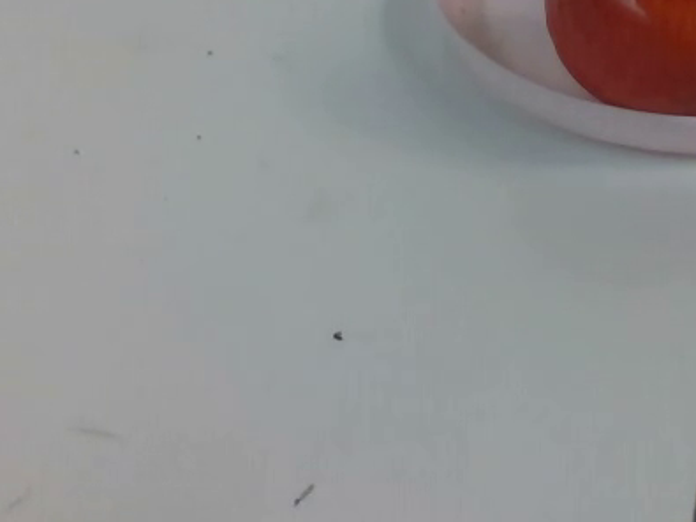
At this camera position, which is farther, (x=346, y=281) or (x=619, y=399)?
(x=346, y=281)

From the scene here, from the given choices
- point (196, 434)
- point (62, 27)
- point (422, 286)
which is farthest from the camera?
point (62, 27)

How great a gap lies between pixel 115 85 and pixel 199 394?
159mm

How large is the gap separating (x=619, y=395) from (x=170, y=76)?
21.4 cm

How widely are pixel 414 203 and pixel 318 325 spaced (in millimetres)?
58

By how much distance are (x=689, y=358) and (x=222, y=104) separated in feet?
0.623

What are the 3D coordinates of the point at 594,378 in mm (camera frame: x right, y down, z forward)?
(64, 31, 276)

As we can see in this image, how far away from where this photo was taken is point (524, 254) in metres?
0.312

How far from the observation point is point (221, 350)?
0.297m

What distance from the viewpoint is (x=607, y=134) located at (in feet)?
1.101

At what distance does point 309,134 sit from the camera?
36.5 centimetres

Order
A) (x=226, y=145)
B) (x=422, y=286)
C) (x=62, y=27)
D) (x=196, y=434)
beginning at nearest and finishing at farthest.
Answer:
(x=196, y=434), (x=422, y=286), (x=226, y=145), (x=62, y=27)

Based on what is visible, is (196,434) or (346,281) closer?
(196,434)

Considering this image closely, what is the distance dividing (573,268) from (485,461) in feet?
0.238

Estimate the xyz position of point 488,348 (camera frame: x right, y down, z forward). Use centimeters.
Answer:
(3.8, 2.4, 28.7)

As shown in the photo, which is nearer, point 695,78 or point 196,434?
point 196,434

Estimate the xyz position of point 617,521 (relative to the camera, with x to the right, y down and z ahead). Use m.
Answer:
(0.062, 0.060, 0.245)

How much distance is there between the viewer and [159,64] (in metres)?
0.407

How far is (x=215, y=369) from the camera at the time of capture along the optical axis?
0.291 metres

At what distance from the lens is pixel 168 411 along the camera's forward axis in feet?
0.926

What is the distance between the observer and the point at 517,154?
347mm

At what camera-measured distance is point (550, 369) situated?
280 millimetres

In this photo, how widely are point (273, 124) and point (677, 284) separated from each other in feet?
0.494
